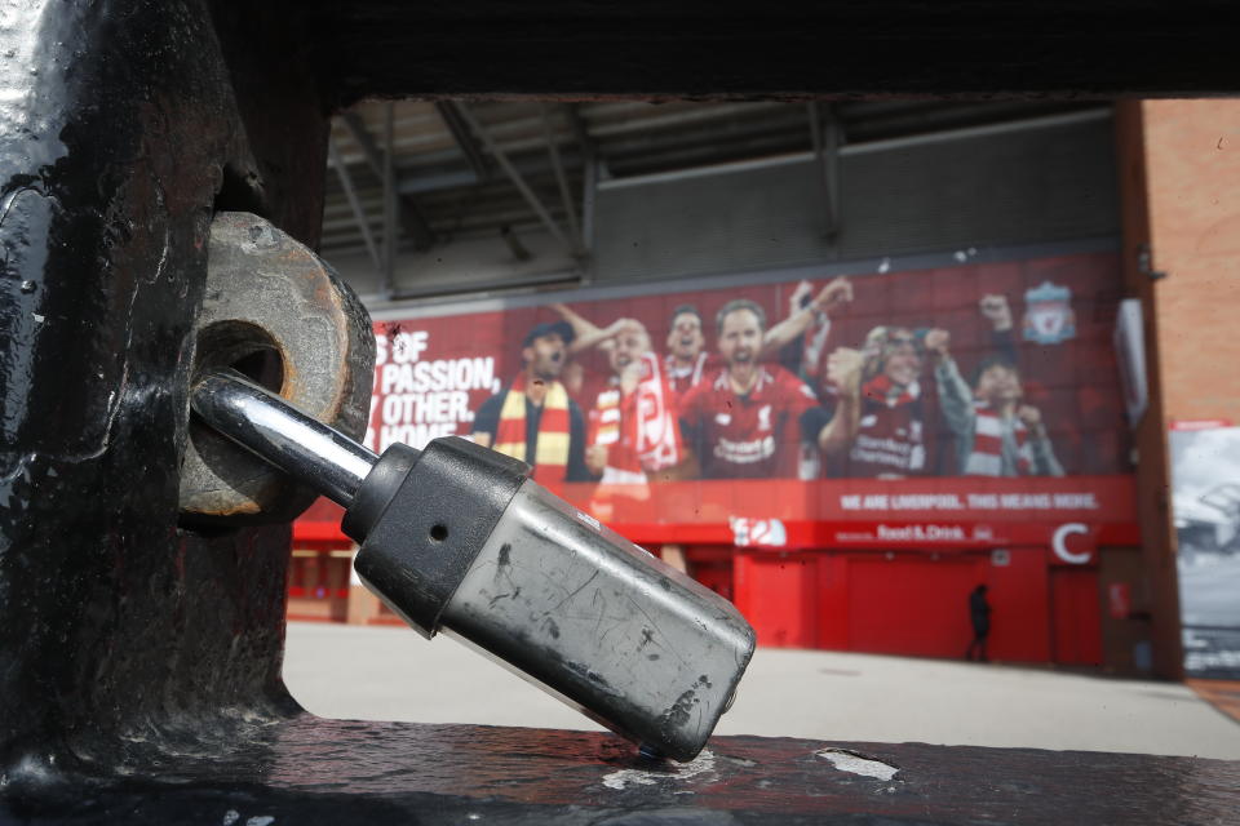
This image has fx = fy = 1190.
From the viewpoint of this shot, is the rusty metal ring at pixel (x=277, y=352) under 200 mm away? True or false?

False

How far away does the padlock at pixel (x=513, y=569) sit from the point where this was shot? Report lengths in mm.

Around 245 mm.

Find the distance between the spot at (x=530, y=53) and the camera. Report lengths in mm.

The depth is 268 mm.

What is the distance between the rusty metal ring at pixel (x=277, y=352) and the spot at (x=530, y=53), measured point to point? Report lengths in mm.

I'd say 87 mm.

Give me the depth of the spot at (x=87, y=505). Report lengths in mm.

I'd estimate 245 mm.

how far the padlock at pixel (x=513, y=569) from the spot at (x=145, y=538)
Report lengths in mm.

About 77 mm.

